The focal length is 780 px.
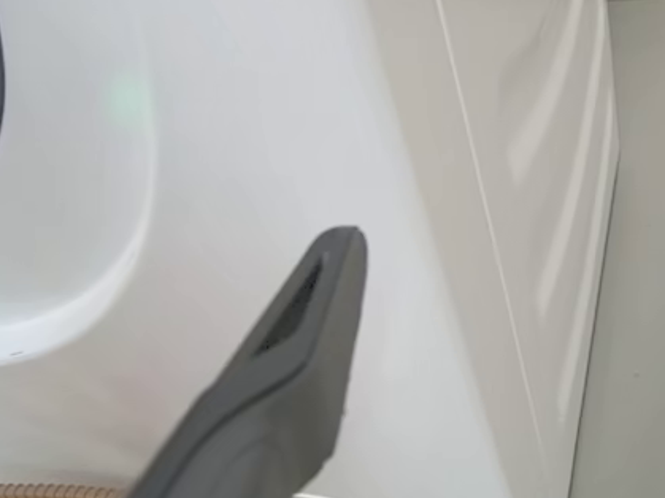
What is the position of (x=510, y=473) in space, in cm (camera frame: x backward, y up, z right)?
(-35.9, -10.4, 8.1)

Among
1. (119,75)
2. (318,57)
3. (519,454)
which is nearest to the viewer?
(318,57)

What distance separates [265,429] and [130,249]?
252mm

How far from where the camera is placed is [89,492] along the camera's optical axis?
1.483 feet

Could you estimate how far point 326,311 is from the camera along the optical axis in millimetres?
94

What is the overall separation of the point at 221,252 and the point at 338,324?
8.09 inches

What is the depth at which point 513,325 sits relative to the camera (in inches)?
13.70

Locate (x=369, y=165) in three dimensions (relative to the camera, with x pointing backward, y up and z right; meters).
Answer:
(-0.242, 0.026, 0.011)

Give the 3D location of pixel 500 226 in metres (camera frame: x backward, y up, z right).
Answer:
(-0.324, 0.009, 0.070)

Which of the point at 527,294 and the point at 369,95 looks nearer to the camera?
the point at 369,95

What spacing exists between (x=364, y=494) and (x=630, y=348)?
28.1 cm

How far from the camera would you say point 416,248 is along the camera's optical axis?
0.261m

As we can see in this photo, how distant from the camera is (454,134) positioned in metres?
0.269

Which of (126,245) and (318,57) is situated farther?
(126,245)

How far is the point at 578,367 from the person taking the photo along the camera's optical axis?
518 millimetres

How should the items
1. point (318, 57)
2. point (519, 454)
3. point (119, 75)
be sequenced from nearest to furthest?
point (318, 57), point (119, 75), point (519, 454)

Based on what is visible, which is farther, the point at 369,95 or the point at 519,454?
the point at 519,454

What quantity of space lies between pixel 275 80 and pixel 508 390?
0.185 metres

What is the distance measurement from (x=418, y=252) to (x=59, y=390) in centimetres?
23.3

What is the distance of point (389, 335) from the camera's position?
0.300 m

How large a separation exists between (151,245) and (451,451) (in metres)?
0.153

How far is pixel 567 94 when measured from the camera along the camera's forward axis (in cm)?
47.0

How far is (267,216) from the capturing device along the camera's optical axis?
10.84 inches
